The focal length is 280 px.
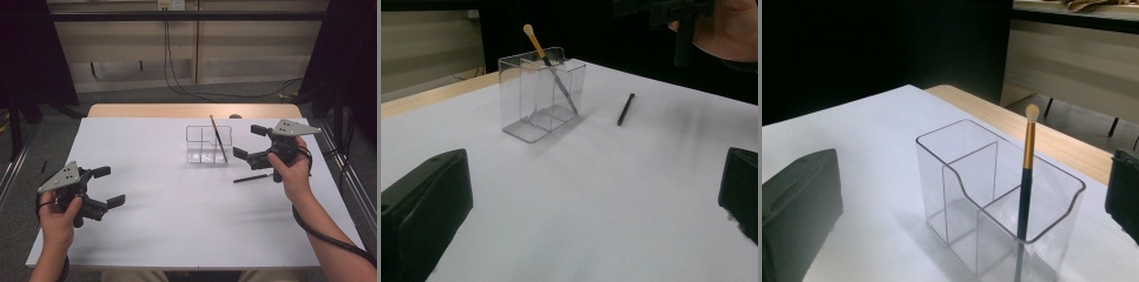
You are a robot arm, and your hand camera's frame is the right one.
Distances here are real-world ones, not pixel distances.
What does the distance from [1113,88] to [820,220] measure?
149.5 cm

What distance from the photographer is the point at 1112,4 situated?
1180mm

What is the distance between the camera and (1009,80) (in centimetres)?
177.4

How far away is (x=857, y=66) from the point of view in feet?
3.719

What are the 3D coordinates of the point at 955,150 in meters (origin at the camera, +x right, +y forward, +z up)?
(0.005, 0.274, -0.009)

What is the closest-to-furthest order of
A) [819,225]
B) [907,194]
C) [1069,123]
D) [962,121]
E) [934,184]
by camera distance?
[819,225] < [934,184] < [962,121] < [907,194] < [1069,123]

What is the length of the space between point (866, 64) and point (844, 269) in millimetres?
1039

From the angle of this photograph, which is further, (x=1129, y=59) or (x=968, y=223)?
(x=1129, y=59)

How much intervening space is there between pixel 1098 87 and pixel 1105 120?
52.1cm

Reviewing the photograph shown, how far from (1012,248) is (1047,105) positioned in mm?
1889

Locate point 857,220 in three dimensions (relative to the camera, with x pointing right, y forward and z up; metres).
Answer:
(-0.100, 0.299, -0.085)

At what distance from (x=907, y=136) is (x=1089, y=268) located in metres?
0.301

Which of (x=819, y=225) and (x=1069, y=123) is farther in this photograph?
(x=1069, y=123)

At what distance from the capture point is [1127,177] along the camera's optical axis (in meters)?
0.075

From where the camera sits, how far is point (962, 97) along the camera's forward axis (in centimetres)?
62.6

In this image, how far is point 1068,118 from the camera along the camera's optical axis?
185.2 cm

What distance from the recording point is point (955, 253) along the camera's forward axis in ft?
0.839

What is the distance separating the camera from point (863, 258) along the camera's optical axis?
25.9 centimetres

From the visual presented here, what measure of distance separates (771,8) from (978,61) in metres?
0.869

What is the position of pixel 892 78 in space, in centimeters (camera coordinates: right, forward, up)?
(-26.2, 125.9, 28.2)

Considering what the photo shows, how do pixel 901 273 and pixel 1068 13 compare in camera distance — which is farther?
pixel 1068 13

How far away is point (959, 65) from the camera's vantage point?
1.414 metres

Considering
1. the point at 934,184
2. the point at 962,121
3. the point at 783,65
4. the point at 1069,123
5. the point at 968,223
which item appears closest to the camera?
the point at 968,223
